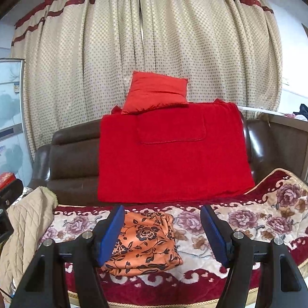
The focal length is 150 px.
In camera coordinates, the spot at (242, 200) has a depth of 589mm.
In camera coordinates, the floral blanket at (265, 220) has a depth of 415mm.
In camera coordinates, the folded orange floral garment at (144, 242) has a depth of 382mm.
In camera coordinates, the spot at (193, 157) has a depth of 732mm.
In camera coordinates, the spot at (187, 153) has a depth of 741mm.
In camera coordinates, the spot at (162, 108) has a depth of 823mm.
